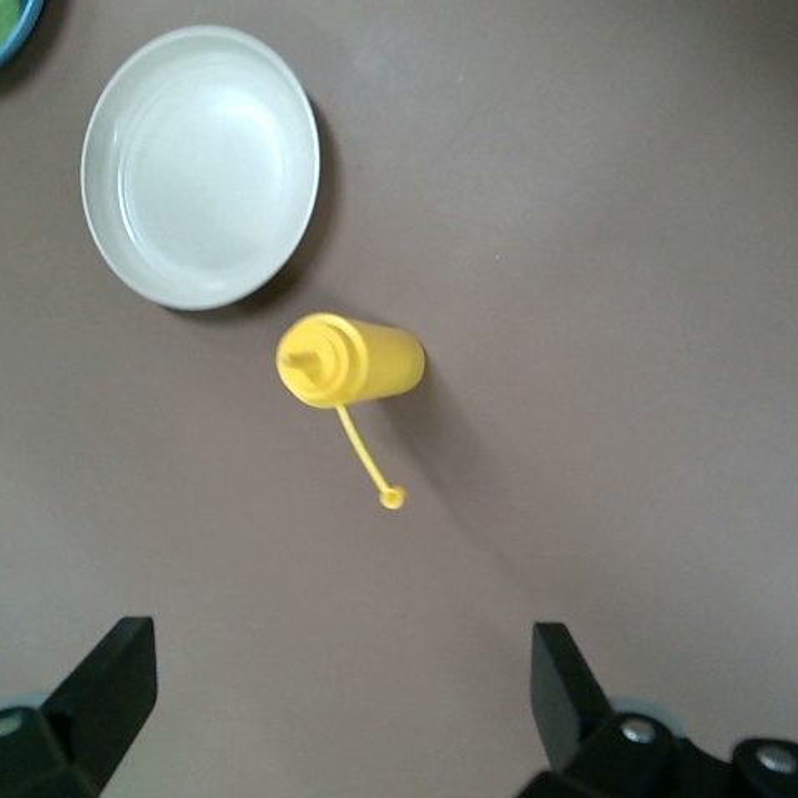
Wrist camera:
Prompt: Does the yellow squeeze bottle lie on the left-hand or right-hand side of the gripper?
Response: To line up with the yellow squeeze bottle, the gripper must shift left.

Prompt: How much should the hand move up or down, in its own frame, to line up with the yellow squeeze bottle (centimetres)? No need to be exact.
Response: The tool-frame vertical offset from the gripper line to the yellow squeeze bottle comes out to 6 centimeters up.

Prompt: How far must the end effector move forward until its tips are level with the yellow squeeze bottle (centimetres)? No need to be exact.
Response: In the pointing direction, the distance still to close between the jaws and the yellow squeeze bottle is 17 centimeters.

